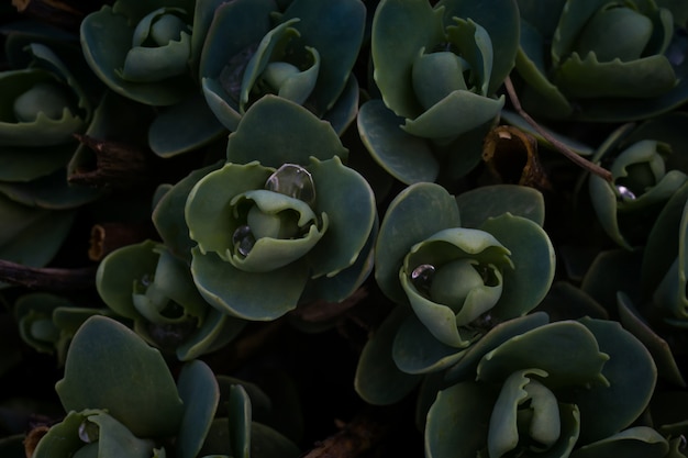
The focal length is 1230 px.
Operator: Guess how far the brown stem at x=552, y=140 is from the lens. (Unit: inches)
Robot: 9.8 in
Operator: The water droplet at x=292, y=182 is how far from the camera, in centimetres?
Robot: 23.5 cm
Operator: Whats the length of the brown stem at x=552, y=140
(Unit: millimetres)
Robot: 28 mm
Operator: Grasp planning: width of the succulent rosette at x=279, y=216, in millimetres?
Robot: 36 mm
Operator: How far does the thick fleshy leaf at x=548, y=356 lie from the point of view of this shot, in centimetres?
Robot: 22.8 cm
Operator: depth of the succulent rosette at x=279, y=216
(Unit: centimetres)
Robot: 23.1 cm
